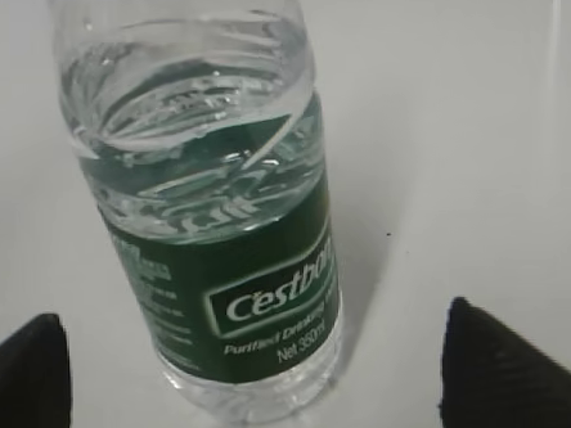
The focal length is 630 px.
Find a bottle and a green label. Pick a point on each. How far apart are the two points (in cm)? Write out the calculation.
Bottle: at (190, 107), depth ≈ 13.4 cm
Green label: at (237, 310), depth ≈ 15.4 cm
Difference in the image plane ≈ 4.7 cm
Depth difference = 15.4 - 13.4 = 2.0 cm
Distance = √(difference in the image plane² + depth difference²) = √(4.7² + 2.0²) = 5.1 cm
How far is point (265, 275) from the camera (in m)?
0.150
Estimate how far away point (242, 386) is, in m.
0.175
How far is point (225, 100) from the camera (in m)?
0.135
